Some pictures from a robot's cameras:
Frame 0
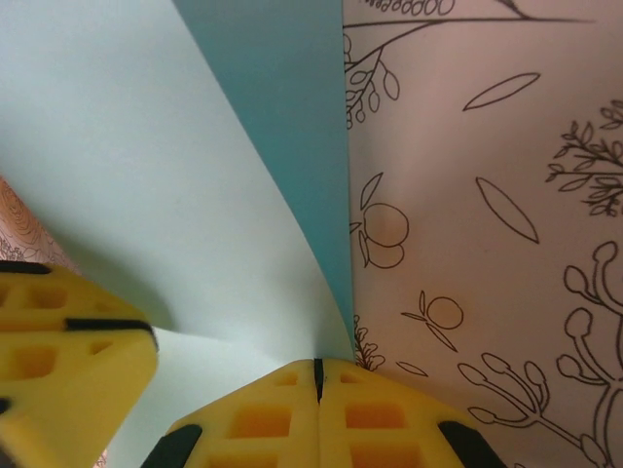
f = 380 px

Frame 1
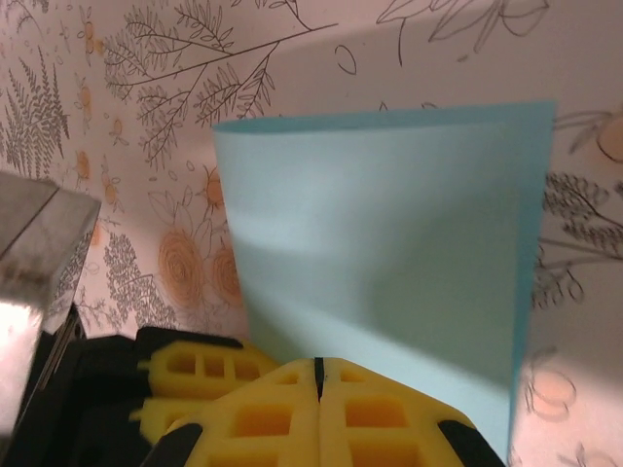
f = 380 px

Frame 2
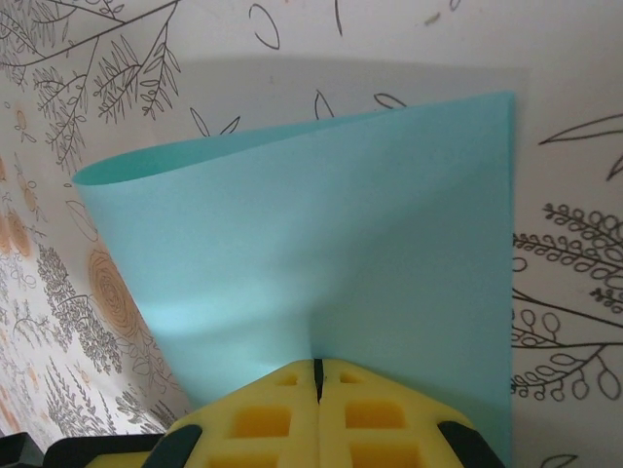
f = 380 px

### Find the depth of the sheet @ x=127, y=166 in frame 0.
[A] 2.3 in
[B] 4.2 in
[B] 4.2 in

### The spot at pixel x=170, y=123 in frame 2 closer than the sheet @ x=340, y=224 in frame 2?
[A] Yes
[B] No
[B] No

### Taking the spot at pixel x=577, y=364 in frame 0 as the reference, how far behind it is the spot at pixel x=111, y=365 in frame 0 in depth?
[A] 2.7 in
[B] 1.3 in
[B] 1.3 in

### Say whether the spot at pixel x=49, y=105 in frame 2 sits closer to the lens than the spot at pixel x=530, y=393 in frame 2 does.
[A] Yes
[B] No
[B] No

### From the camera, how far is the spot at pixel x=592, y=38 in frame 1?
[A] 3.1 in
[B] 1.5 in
[A] 3.1 in

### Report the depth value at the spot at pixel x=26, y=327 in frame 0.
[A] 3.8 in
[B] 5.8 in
[A] 3.8 in

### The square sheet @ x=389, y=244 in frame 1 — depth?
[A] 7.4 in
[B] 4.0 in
[B] 4.0 in

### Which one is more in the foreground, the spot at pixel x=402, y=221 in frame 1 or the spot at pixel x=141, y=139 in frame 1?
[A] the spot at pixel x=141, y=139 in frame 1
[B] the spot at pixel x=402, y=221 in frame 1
[B] the spot at pixel x=402, y=221 in frame 1

